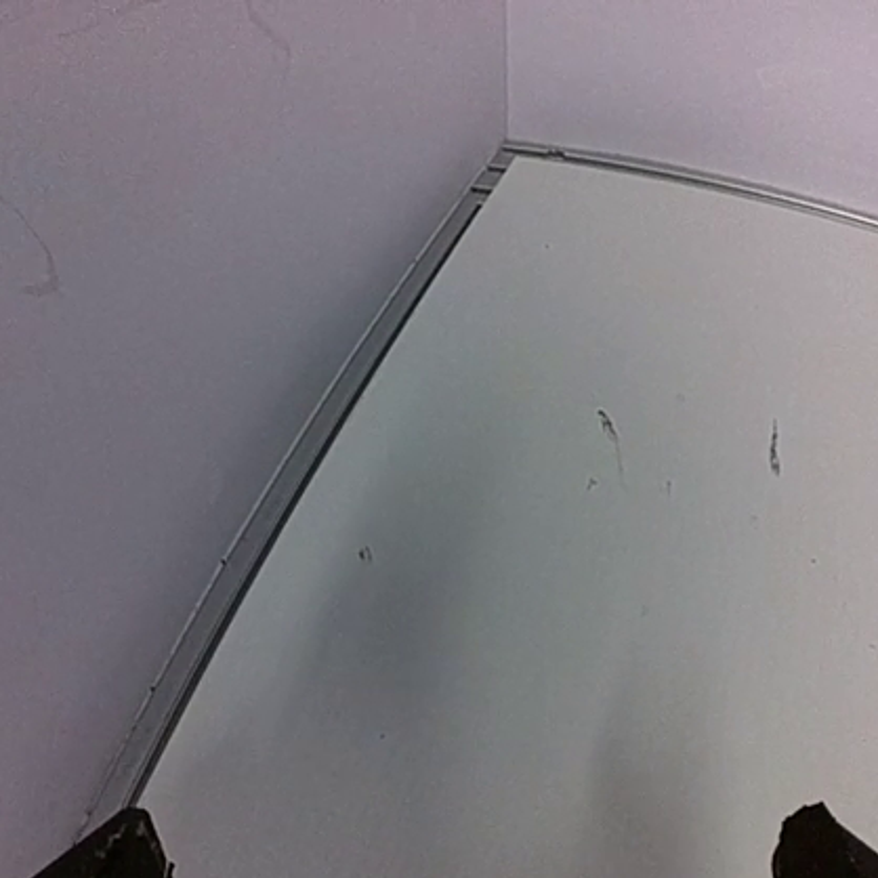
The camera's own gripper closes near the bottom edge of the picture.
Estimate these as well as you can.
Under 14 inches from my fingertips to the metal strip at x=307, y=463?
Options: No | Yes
Yes
